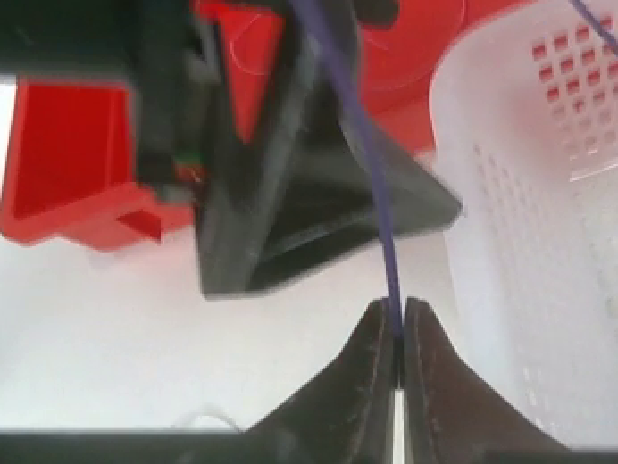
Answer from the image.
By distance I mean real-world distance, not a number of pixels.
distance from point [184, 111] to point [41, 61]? 3.5cm
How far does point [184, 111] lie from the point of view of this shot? 18.8cm
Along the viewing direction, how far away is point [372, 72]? 47.0cm
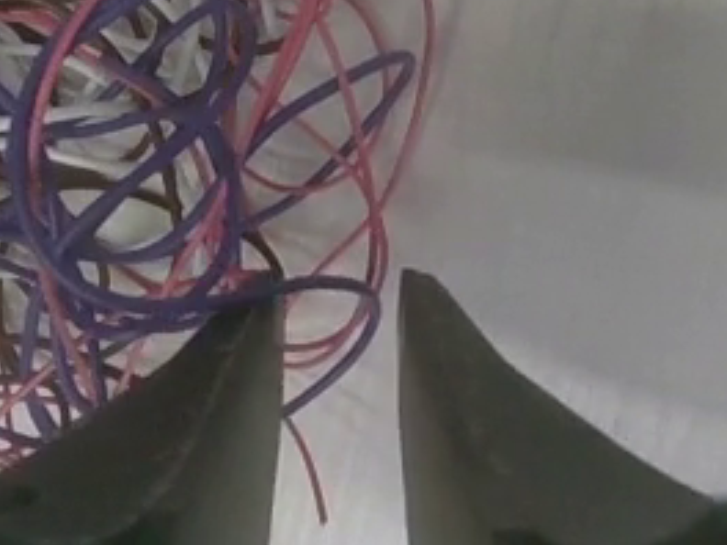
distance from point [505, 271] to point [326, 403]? 4.4cm
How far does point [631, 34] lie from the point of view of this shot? 16.3cm
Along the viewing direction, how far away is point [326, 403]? 20.2cm
